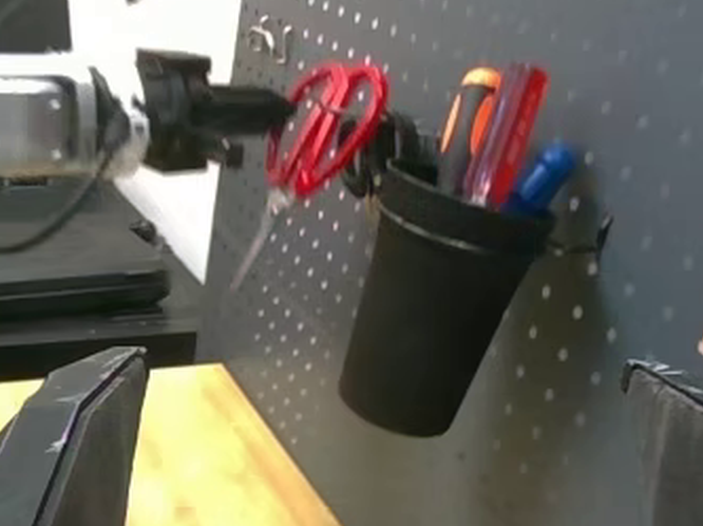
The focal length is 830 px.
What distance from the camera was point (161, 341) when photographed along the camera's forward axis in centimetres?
108.7

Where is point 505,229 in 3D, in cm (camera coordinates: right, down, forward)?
(6.4, -1.4, 35.4)

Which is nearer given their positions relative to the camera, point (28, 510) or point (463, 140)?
point (28, 510)

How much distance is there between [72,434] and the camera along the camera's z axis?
9.4 centimetres

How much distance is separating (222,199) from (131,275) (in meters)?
0.345

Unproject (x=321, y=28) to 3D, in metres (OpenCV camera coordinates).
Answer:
(-0.023, -0.172, 0.636)

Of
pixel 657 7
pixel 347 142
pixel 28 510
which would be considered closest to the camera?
pixel 28 510

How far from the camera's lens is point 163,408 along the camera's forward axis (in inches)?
28.84

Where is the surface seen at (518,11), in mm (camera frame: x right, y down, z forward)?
(87, -132, 458)

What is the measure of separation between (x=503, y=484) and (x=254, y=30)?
1.456ft

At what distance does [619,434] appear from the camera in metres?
0.399

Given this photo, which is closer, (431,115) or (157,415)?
(431,115)

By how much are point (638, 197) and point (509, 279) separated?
7.4 cm

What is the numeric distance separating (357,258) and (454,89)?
14.9 cm

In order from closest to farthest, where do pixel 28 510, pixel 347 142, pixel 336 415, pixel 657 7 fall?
1. pixel 28 510
2. pixel 657 7
3. pixel 347 142
4. pixel 336 415

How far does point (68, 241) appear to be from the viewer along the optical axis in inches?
46.01

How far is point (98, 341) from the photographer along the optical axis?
103.7cm

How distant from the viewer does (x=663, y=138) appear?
0.380 metres

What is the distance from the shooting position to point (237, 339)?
791mm

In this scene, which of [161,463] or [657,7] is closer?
[657,7]

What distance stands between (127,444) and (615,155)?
0.337 meters

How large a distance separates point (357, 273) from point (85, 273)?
589mm

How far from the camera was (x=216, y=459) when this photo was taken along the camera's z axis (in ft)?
2.224
